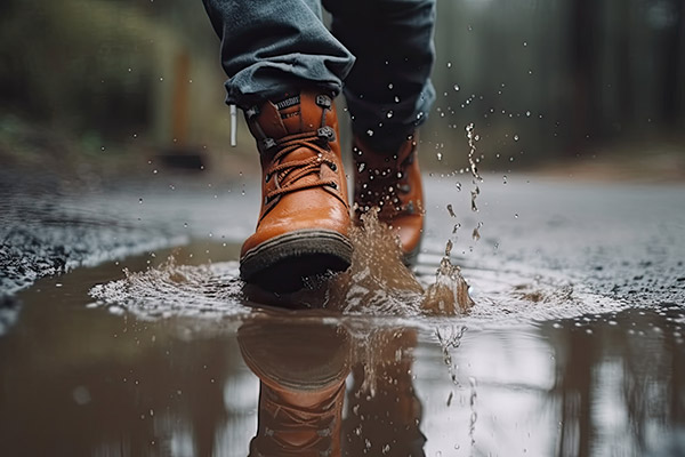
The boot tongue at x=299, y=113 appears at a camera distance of 1.38 meters.
